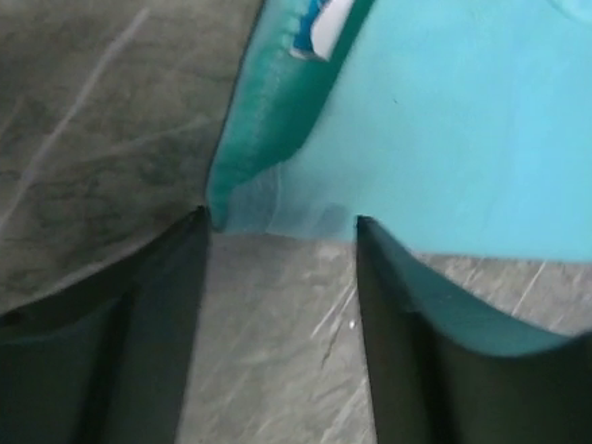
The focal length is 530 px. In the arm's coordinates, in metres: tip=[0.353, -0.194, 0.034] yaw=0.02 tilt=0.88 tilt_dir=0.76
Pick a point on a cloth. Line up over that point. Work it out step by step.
Cloth: at (523, 95)
Going straight down, the gripper lands at: (271, 220)
Gap right in the image ≈ 0.135 m
Gap up in the image ≈ 0.020 m
Image right, in the arm's axes = (cos(yaw), sin(yaw)) = (cos(0.02), sin(0.02)) = (1.000, 0.020)
Image up, in the arm's axes = (-sin(yaw), cos(yaw)) = (-0.020, 1.000)
Move = gap right × image right + gap up × image up = 0.135 × (1.000, 0.020) + 0.020 × (-0.020, 1.000) = (0.135, 0.023) m
Target = tip + move = (0.353, -0.194) + (0.135, 0.023) = (0.488, -0.171) m
Length of the move = √(0.135² + 0.023²) = 0.137 m
Already lined up (within 0.02 m)? 0.137 ≥ 0.02, so no
